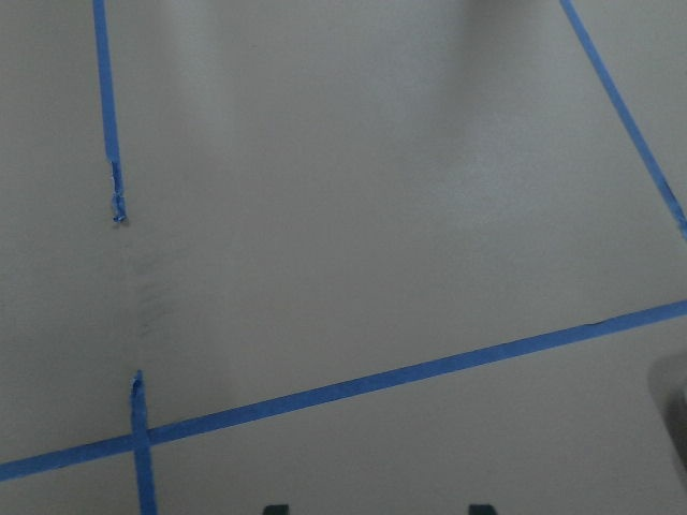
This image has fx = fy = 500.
What depth does the camera see the point at (175,372) at? Use a full sentence.

The distance from the camera to the point at (175,372) is 32.2cm.

Of the point at (113,433) and the point at (158,34), which is a longer way from the camera? Use a full sentence.

Given the point at (113,433) and the point at (158,34), the farther one from the lens is the point at (158,34).

Give the depth of the point at (406,471) relative to the camera. Use a full sentence.

The depth at the point at (406,471) is 30.5cm.

Measure the straight-line distance from the point at (172,490) to the point at (113,433). Use a full sentence.

The point at (172,490) and the point at (113,433) sit about 5.1cm from each other.

The point at (576,62) — depth? Use a full sentence.

The range from the camera to the point at (576,62) is 41.5cm.

